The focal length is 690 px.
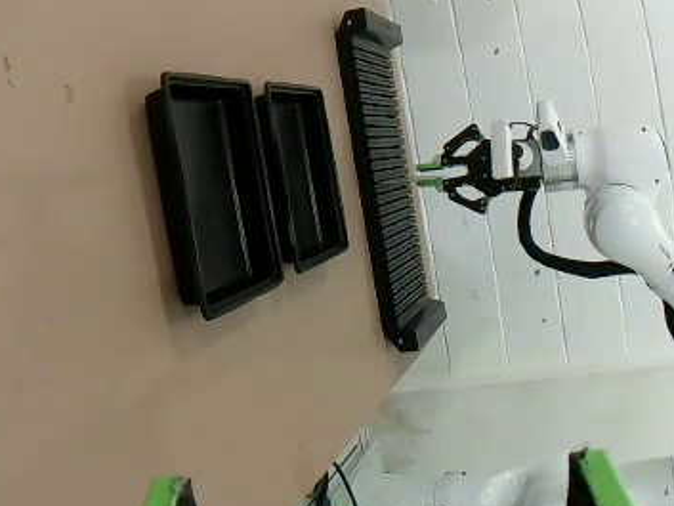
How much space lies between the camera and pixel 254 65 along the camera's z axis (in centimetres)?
68.6

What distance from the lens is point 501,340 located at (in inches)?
83.51

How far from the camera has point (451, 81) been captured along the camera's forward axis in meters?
2.07

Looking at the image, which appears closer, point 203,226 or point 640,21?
point 203,226

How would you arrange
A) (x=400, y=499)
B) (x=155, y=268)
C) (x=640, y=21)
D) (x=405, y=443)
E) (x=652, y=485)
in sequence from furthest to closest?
(x=405, y=443), (x=640, y=21), (x=400, y=499), (x=652, y=485), (x=155, y=268)

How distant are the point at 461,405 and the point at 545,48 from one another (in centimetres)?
114.4

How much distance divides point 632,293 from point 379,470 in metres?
1.14

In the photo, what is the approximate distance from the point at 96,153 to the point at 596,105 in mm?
1778

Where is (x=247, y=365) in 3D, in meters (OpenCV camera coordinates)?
(-0.082, 0.101, 0.617)

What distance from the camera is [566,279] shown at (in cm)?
201.9

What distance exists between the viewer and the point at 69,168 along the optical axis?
17.07 inches

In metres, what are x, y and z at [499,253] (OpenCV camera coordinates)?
(0.497, -0.001, 2.084)

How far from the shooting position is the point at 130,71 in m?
0.50

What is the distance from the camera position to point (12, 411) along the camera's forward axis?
364 mm

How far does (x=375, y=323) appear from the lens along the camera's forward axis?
921 millimetres

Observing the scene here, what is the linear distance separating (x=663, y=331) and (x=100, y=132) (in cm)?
188.9

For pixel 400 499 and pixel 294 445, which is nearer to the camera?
pixel 294 445

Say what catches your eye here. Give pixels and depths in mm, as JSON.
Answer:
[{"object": "trays", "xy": [218, 189], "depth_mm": 602}]
